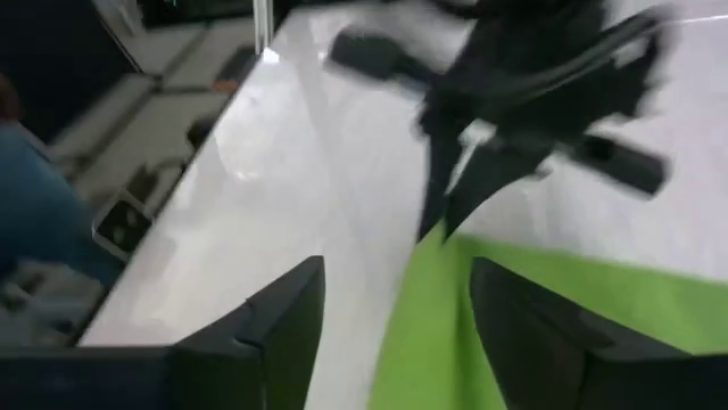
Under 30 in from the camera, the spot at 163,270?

Yep.

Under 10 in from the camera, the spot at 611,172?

Yep.

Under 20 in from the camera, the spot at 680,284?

Yep.

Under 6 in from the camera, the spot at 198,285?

Nope.

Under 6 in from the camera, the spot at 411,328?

Nope.

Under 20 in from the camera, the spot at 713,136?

Yep.

